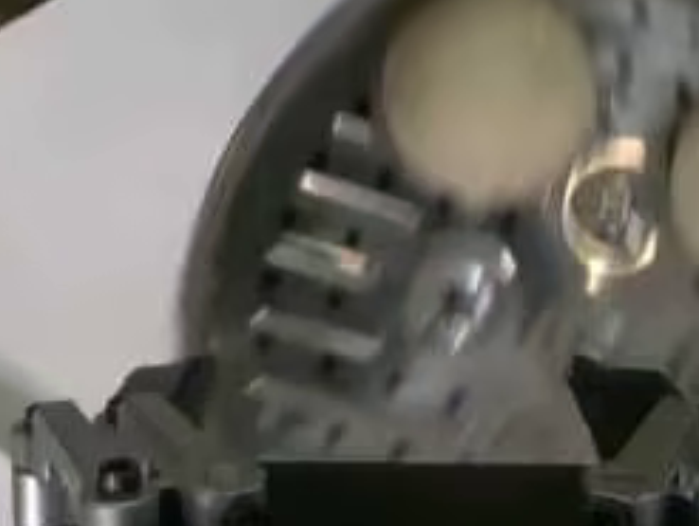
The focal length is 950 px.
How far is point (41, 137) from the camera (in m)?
0.466
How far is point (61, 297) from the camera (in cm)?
46.3
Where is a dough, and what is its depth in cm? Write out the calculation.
Position in the image: (490, 89)
Edge pixels: (411, 169), (566, 15)
Apparent size = √((566 − 411)² + (169 − 15)²) = 218 px
Physical size ≈ 7.3 cm
Depth = focal length × physical size ÷ apparent size = 950 × 7.3 ÷ 218 = 31.8 cm
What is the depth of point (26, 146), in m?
0.464
